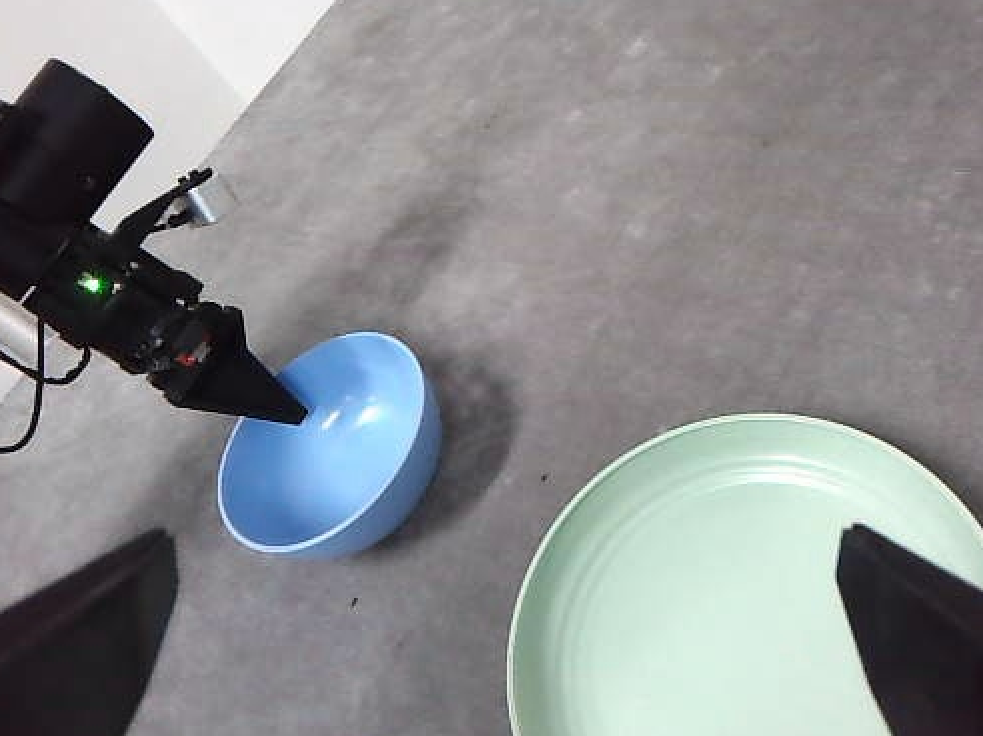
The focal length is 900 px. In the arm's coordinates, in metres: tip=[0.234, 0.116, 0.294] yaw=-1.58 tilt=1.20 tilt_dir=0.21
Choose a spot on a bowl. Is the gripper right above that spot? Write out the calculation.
Bowl: at (319, 487)
Where the gripper would land: below the picture
Gap right in the picture ≈ -0.252 m
Gap up in the picture ≈ 0.236 m
Picture right, in the arm's axes = (cos(yaw), sin(yaw)) = (cos(-1.58), sin(-1.58)) = (-0.009, -1.000)
Picture up, in the arm's axes = (-sin(yaw), cos(yaw)) = (1.000, -0.009)
Move = gap right × picture right + gap up × picture up = -0.252 × (-0.009, -1.000) + 0.236 × (1.000, -0.009) = (0.238, 0.250) m
Target = tip + move = (0.234, 0.116) + (0.238, 0.250) = (0.472, 0.366) m
Distance to move = √(0.238² + 0.250²) = 0.345 m
Lined up (within 0.02 m)? 0.345 ≥ 0.02, so no
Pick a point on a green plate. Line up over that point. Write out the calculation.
Green plate: at (687, 677)
Where the gripper would land: below the picture
Gap right in the picture ≈ -0.058 m
Gap up in the picture ≈ 0.095 m
Picture right, in the arm's axes = (cos(yaw), sin(yaw)) = (cos(-1.58), sin(-1.58)) = (-0.009, -1.000)
Picture up, in the arm's axes = (-sin(yaw), cos(yaw)) = (1.000, -0.009)
Move = gap right × picture right + gap up × picture up = -0.058 × (-0.009, -1.000) + 0.095 × (1.000, -0.009) = (0.096, 0.057) m
Target = tip + move = (0.234, 0.116) + (0.096, 0.057) = (0.330, 0.173) m
Distance to move = √(0.096² + 0.057²) = 0.112 m
Lined up to begin with (within 0.02 m)? 0.112 ≥ 0.02, so no
